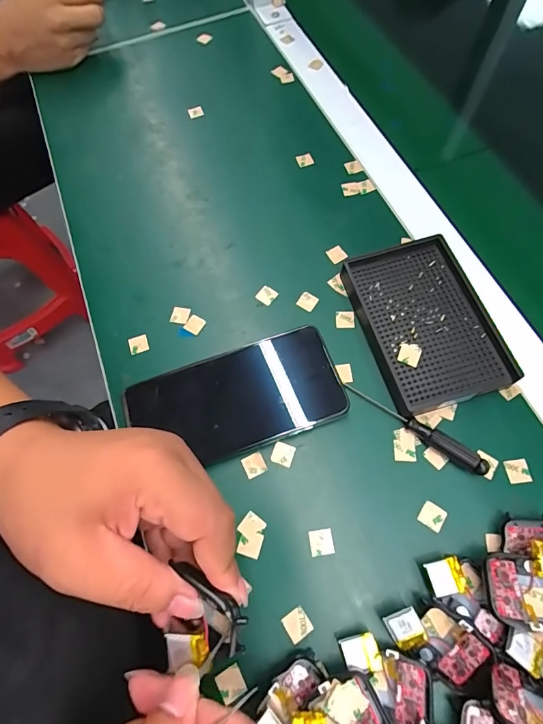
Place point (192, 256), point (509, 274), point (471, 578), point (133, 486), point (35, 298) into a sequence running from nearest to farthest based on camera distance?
point (133, 486) < point (471, 578) < point (192, 256) < point (509, 274) < point (35, 298)

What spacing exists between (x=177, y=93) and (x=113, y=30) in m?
0.15

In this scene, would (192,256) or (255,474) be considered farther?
(192,256)

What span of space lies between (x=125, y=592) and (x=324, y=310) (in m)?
0.24

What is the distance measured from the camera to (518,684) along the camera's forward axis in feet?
0.79

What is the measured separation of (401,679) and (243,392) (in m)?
0.20

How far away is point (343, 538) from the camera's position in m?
0.28

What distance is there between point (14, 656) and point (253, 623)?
0.13m

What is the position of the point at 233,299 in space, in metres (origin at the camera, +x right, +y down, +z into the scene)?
(-0.034, -0.056, 0.355)

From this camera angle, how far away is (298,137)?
0.42 metres

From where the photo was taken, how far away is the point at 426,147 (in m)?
0.92

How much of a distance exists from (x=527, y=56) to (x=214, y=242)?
780 mm

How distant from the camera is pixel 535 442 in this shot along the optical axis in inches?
11.88

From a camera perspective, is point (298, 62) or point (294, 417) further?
point (298, 62)

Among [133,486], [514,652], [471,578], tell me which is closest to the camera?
[133,486]

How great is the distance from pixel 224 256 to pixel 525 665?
0.36 meters

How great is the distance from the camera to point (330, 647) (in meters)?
0.26

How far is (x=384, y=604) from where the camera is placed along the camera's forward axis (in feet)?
0.88

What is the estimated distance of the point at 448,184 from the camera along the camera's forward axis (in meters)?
1.00

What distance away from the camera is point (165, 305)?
352mm

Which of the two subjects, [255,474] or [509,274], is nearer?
[255,474]

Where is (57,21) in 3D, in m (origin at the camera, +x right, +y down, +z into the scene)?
(-0.242, -0.386, 0.433)

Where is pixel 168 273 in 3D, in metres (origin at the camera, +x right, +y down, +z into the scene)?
(-0.095, -0.082, 0.364)
